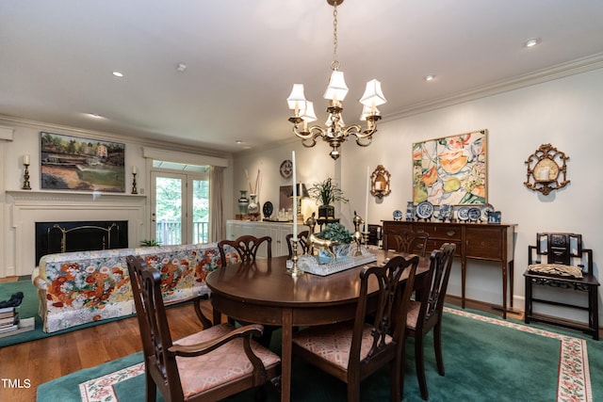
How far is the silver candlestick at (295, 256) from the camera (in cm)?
185.5
